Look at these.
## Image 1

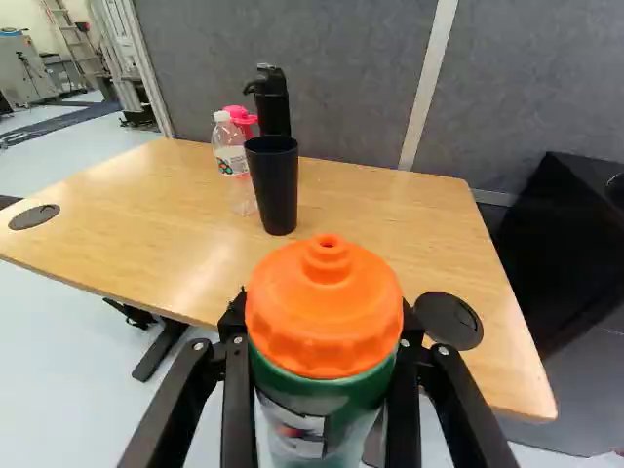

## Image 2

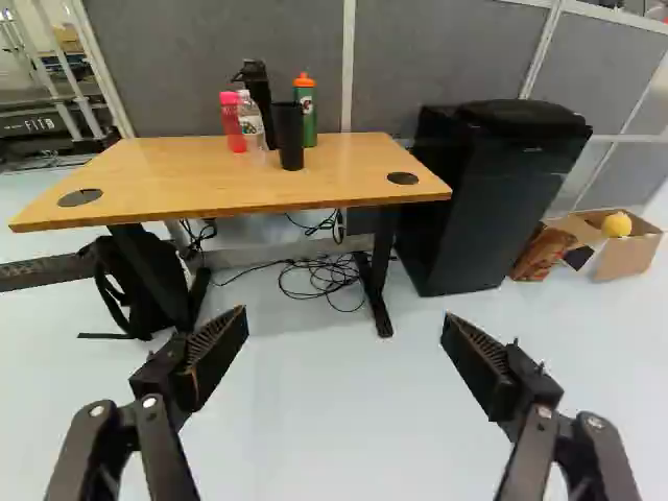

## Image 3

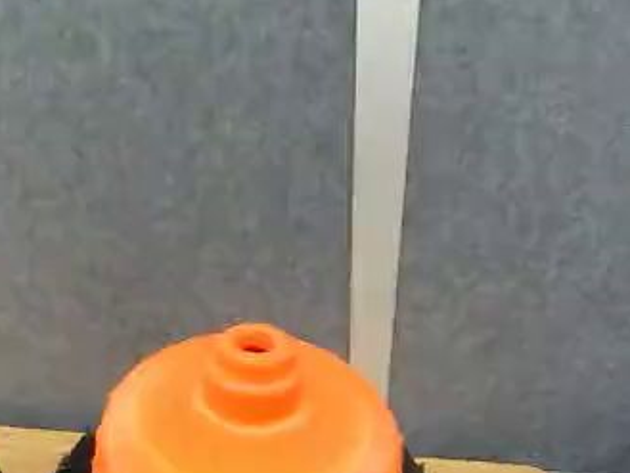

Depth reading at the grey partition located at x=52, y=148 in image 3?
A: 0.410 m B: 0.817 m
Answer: A: 0.410 m
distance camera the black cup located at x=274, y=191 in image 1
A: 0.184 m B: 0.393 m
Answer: B: 0.393 m
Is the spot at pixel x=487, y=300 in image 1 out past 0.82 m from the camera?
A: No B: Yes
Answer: A: No
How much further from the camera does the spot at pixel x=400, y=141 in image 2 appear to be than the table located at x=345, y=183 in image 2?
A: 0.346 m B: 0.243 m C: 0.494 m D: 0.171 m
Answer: C: 0.494 m
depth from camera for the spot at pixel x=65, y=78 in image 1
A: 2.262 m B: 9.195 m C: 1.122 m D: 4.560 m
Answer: D: 4.560 m
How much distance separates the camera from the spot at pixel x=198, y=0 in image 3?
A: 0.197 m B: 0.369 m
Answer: B: 0.369 m
